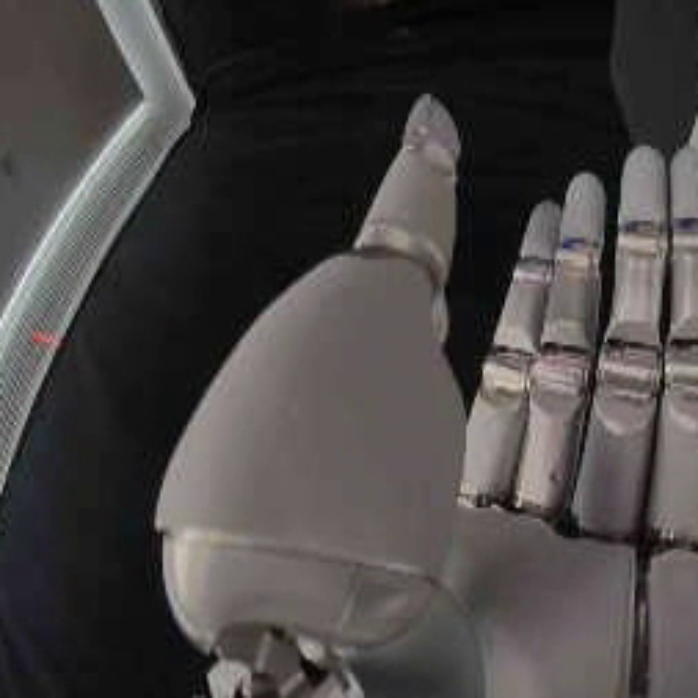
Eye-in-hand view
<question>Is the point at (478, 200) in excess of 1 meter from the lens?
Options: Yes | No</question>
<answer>No</answer>
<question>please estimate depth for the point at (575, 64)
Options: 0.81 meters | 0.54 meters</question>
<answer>0.81 meters</answer>
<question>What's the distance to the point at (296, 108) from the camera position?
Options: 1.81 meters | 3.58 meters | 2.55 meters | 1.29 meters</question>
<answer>1.29 meters</answer>
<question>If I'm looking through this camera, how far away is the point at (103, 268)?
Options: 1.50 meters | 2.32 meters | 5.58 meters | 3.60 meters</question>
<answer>1.50 meters</answer>
